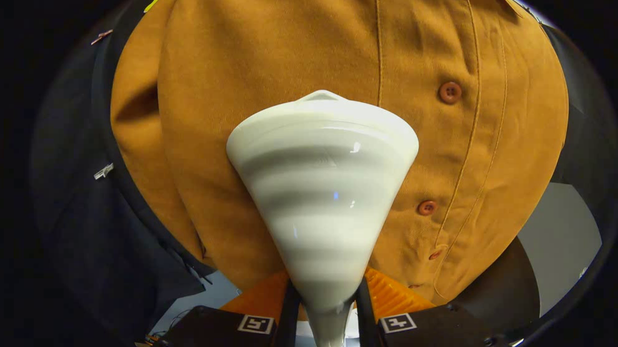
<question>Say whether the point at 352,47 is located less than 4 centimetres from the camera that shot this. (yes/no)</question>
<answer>No.</answer>
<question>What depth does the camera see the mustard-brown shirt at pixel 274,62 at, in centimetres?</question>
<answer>About 8.9 centimetres.</answer>
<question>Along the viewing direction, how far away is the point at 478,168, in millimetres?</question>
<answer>About 120 millimetres.</answer>
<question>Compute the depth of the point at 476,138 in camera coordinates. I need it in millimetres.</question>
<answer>About 109 millimetres.</answer>
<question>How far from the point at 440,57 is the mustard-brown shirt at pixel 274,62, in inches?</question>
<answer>About 3.7 inches.</answer>
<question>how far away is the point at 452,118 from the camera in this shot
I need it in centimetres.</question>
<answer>About 10.3 centimetres.</answer>
